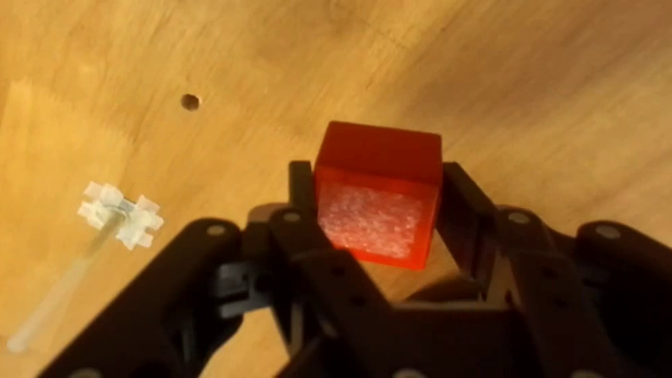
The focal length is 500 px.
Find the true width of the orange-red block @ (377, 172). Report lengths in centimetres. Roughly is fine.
4 centimetres
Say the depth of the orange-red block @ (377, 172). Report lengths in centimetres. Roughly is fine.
14 centimetres
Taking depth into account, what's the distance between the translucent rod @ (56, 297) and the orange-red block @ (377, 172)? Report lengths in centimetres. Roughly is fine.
18 centimetres
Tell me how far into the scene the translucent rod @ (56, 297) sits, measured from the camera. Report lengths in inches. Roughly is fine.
9 inches
